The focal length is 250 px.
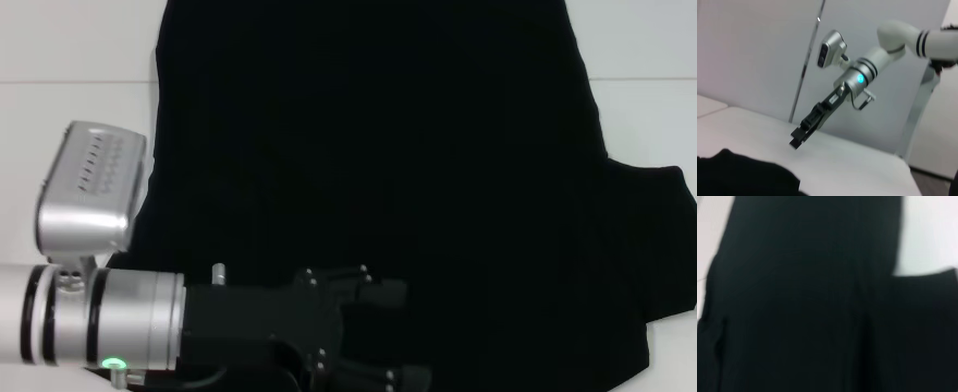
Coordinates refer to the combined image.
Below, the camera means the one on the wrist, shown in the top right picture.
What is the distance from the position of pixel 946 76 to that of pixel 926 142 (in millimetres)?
714

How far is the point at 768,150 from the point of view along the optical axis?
1.880 ft

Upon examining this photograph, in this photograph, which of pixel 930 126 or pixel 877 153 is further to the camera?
pixel 930 126

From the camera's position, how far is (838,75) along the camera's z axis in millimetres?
782

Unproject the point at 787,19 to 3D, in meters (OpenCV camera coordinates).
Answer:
(-0.115, -0.247, 0.767)

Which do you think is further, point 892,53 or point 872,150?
point 872,150

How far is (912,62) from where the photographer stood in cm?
75.9

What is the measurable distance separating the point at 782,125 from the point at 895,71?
38.5 centimetres

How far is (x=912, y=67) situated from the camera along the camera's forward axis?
2.500ft

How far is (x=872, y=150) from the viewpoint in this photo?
767 millimetres

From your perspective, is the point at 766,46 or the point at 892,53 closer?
the point at 892,53

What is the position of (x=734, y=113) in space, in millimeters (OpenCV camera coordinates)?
(-274, 42, 758)

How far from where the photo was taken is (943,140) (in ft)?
8.738

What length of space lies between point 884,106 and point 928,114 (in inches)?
79.29

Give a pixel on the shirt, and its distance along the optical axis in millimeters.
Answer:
(742, 175), 426 millimeters

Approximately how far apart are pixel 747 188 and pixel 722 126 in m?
0.295

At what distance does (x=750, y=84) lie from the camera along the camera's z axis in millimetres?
818

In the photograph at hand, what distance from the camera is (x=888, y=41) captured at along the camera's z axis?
0.557m
